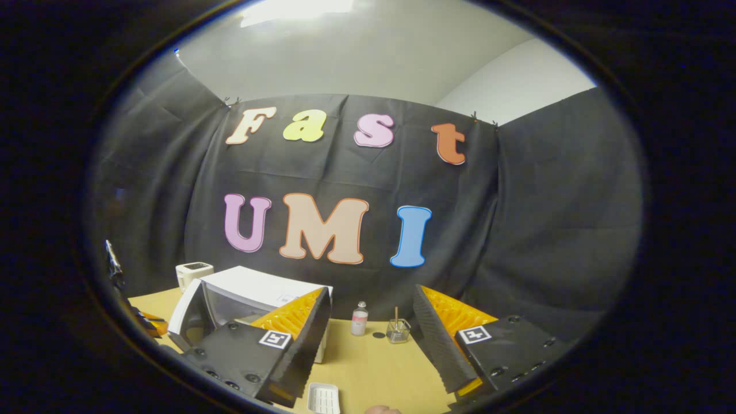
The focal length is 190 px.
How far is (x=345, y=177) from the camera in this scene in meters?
0.771

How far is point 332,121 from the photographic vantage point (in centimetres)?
80.5

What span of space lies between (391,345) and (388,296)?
0.279 meters

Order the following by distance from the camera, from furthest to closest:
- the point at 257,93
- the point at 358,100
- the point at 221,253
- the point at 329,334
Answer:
the point at 257,93 → the point at 358,100 → the point at 221,253 → the point at 329,334

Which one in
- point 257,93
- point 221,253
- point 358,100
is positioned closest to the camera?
point 221,253

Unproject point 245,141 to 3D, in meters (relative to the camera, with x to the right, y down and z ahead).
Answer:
(-0.651, -0.417, 0.747)

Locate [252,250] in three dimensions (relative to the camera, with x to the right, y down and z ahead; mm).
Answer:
(-528, 204, 695)

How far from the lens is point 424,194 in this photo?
798mm

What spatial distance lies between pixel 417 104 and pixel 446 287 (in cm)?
113.4

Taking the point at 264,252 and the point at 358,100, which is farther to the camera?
the point at 358,100

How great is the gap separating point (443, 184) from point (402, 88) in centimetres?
170.1

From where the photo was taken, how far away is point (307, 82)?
61.79 inches

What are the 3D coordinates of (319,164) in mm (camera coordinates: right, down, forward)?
(-212, -233, 763)

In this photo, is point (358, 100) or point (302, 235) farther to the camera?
point (358, 100)

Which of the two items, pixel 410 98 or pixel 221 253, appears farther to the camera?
pixel 410 98

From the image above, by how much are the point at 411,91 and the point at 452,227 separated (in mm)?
1905

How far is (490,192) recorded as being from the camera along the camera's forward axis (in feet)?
2.604

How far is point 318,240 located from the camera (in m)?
0.728

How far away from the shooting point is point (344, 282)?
2.402 feet

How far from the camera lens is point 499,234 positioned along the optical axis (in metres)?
0.713

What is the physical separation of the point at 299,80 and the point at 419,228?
2241 millimetres

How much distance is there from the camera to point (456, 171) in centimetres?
82.1

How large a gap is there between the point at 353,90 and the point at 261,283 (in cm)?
230.9
